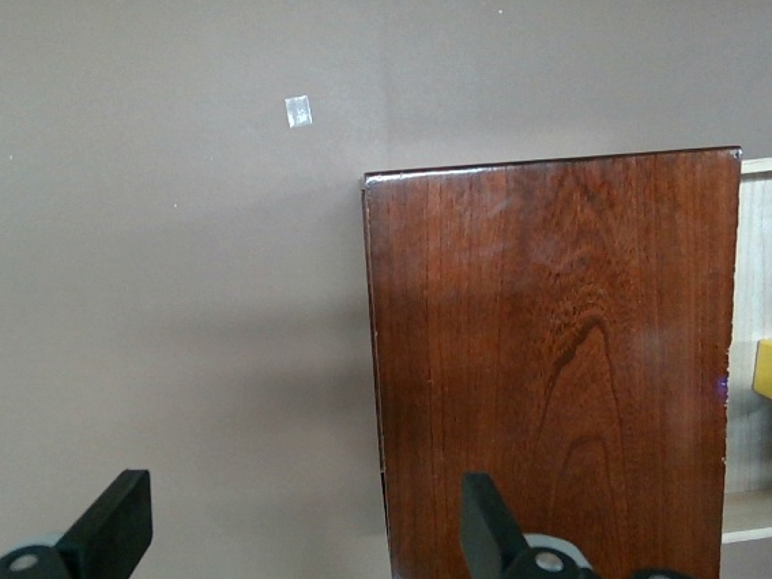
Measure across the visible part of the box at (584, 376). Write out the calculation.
True span ≈ 25.4 cm
Opposite edges: (376, 391), (726, 367)
Span in pixels = sqrt((726 - 376)^2 + (391 - 367)^2) = 351 px
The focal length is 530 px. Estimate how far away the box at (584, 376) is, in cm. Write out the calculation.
Depth = focal length * true span / span in pixels = 530 * 25.4 / 351 = 38.4 cm
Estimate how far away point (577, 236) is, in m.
0.363
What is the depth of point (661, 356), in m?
0.377
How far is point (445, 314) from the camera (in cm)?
37.2
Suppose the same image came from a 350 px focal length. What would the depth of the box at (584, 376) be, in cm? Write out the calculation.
Depth = focal length * true span / span in pixels = 350 * 25.4 / 351 = 25.3 cm
